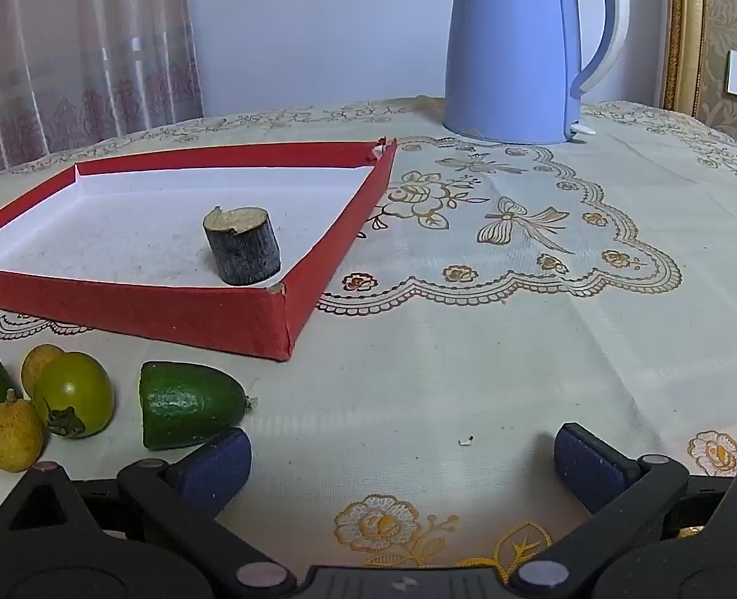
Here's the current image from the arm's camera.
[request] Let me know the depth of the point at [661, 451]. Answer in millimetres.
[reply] Depth: 138 millimetres.
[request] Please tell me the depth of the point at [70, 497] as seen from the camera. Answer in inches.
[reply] Estimated at 2.8 inches.
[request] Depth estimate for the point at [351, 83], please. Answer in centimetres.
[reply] Close to 110.2 centimetres.
